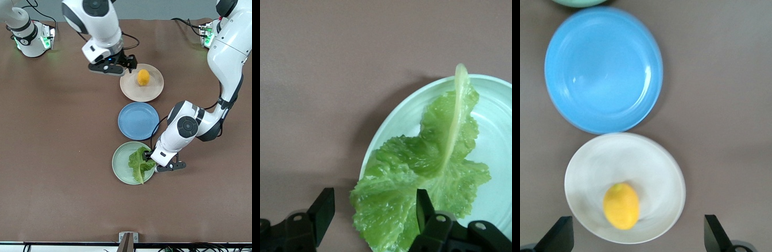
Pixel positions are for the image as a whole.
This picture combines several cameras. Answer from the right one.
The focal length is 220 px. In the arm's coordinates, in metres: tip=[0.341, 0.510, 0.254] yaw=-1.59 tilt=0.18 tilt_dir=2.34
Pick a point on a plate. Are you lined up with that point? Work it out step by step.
Plate: at (647, 163)
Going straight down, the gripper lands at: (663, 138)
Error right in the image ≈ -0.031 m
Error up in the image ≈ -0.049 m
Image right, in the arm's axes = (cos(yaw), sin(yaw)) = (cos(-1.59), sin(-1.59)) = (-0.019, -1.000)
Image up, in the arm's axes = (-sin(yaw), cos(yaw)) = (1.000, -0.019)
Move = error right × image right + error up × image up = -0.031 × (-0.019, -1.000) + (-0.049) × (1.000, -0.019) = (-0.048, 0.032) m
New position = tip + move = (0.341, 0.510) + (-0.048, 0.032) = (0.293, 0.542) m
Length of the move = √((-0.048)² + 0.032²) = 0.058 m
Lined up (within 0.02 m)? 0.058 ≥ 0.02, so no
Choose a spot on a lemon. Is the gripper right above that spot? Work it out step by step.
Lemon: at (621, 205)
Going straight down, the gripper lands at: (663, 138)
Error right in the image ≈ -0.070 m
Error up in the image ≈ -0.111 m
Image right, in the arm's axes = (cos(yaw), sin(yaw)) = (cos(-1.59), sin(-1.59)) = (-0.019, -1.000)
Image up, in the arm's axes = (-sin(yaw), cos(yaw)) = (1.000, -0.019)
Move = error right × image right + error up × image up = -0.070 × (-0.019, -1.000) + (-0.111) × (1.000, -0.019) = (-0.110, 0.072) m
New position = tip + move = (0.341, 0.510) + (-0.110, 0.072) = (0.231, 0.582) m
Length of the move = √((-0.110)² + 0.072²) = 0.131 m
Lined up (within 0.02 m)? 0.131 ≥ 0.02, so no
